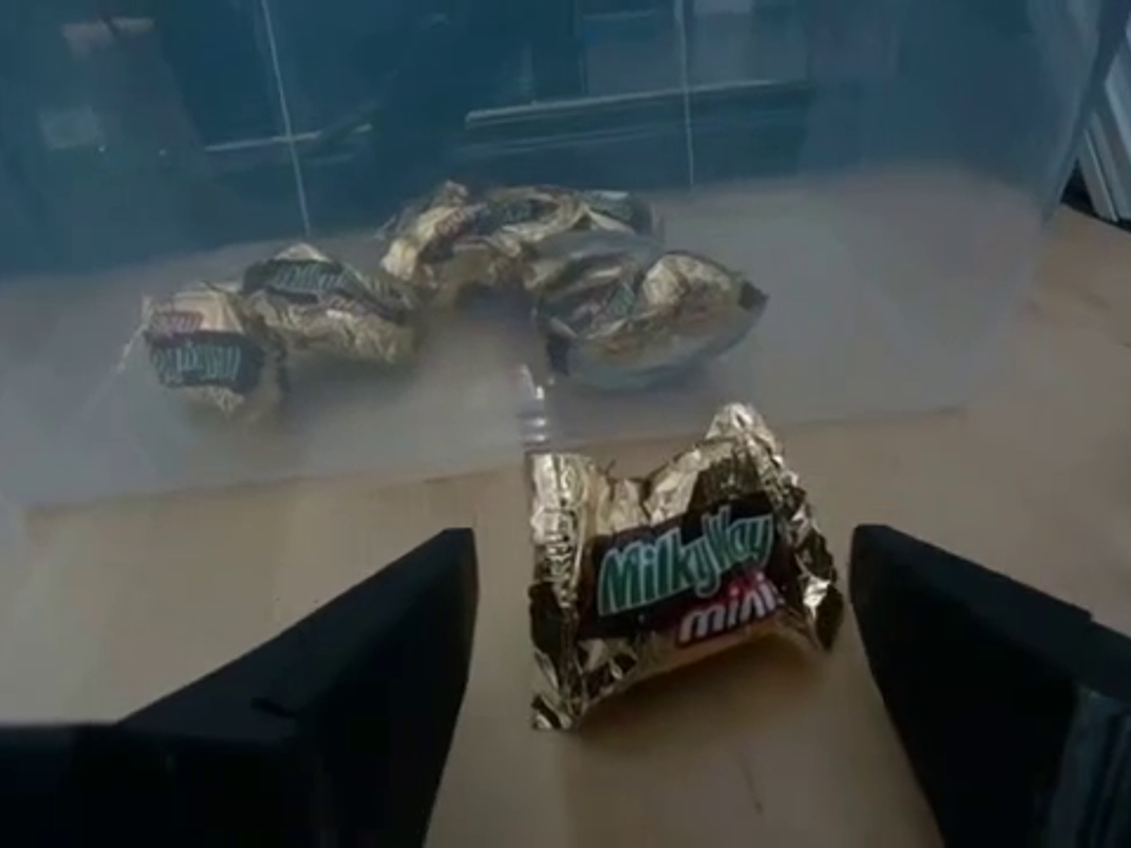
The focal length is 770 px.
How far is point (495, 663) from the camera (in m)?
0.114
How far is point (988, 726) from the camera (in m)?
0.075
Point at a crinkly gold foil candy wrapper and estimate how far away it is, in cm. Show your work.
Pixel: (684, 561)
Edge pixels: (531, 596), (814, 524)
Apparent span = sqrt((814 - 531)^2 + (596 - 524)^2) = 292 px
Actual span: about 4.1 cm
Distance from the camera = focal length * actual span / apparent span = 770 * 4.1 / 292 = 10.8 cm
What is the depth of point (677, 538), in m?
0.101
